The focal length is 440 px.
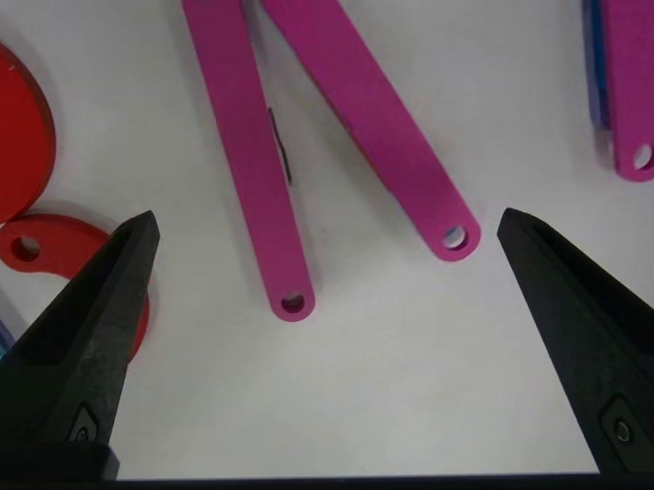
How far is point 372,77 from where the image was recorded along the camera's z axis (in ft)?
0.479

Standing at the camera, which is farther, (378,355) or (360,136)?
(378,355)

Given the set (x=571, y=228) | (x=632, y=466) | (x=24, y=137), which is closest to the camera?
(x=632, y=466)

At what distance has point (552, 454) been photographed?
221mm

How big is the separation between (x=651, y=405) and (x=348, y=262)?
4.50 inches

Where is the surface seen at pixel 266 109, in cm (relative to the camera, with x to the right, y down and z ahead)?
(-2.0, -4.5, 14.5)

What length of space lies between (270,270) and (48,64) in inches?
4.06

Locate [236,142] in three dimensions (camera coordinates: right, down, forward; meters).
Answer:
(-0.031, -0.035, 0.147)

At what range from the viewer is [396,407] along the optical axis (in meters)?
0.201

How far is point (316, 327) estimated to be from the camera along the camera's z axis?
0.183m

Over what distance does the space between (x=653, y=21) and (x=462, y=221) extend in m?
0.089

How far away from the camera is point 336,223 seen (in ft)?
0.560

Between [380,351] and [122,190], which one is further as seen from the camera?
[380,351]

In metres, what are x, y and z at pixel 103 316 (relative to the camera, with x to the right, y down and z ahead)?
(-0.043, 0.014, 0.082)

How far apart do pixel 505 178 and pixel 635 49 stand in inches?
2.28

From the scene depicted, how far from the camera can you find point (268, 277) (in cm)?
16.6

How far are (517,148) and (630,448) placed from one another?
11.9 centimetres

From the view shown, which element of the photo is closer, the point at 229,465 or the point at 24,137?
the point at 24,137

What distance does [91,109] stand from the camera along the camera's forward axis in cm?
14.5

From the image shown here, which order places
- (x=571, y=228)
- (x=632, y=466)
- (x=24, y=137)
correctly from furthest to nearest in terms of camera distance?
(x=571, y=228) > (x=24, y=137) > (x=632, y=466)

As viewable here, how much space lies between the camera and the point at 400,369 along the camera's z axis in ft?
0.639

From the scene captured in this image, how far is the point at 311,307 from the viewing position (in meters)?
0.171

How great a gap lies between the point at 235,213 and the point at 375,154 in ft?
0.183
